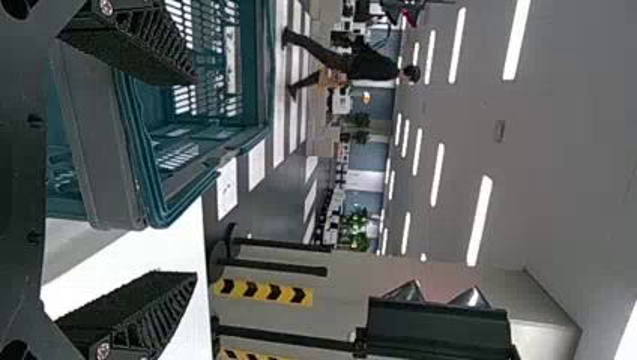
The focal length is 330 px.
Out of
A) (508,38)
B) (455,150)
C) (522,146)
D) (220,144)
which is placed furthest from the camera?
(455,150)

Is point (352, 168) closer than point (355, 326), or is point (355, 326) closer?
point (355, 326)

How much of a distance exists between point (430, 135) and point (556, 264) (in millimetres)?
5103

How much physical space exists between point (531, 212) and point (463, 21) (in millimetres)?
4022

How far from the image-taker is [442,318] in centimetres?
167.4

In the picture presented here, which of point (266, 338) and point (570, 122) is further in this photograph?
point (570, 122)

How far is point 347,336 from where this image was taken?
8.344 feet

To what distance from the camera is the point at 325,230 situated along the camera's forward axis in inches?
384.72

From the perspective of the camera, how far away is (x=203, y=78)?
46.2 cm

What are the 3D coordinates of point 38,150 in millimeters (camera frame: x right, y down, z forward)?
(-104, -10, 120)

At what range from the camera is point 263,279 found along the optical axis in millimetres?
2650

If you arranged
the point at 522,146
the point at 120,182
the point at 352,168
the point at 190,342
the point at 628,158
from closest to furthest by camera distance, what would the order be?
1. the point at 120,182
2. the point at 190,342
3. the point at 628,158
4. the point at 522,146
5. the point at 352,168

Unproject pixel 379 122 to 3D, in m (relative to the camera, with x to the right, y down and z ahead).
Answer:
(2.381, -2.217, 12.803)

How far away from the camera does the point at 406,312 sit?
170.0cm

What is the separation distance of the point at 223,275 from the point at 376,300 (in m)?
1.427

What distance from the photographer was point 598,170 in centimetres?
222.2

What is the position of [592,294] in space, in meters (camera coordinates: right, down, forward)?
(1.855, 0.790, 2.186)

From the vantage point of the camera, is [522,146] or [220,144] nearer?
[220,144]

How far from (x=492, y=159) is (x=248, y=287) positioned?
3.201 metres

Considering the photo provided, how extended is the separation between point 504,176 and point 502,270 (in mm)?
1149

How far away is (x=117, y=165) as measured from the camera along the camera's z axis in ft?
0.628

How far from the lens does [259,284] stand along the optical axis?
8.391ft

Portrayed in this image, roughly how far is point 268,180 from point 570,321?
311.8 cm
